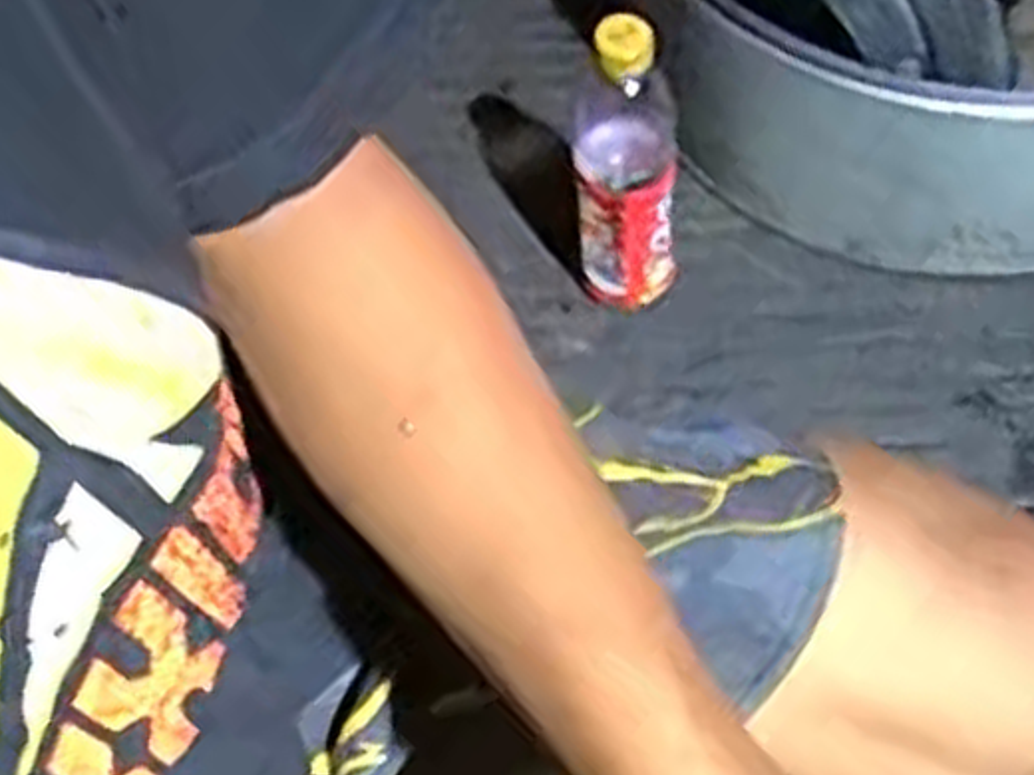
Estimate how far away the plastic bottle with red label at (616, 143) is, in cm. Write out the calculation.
Edge pixels: (622, 10), (622, 310)
Actual size ≈ 16.5 cm
Size in the image = 310 − 10 = 300 px
Focal length ≈ 1420 px
Distance = focal length × actual size / size in the image = 1420 × 16.5 / 300 = 78.1 cm
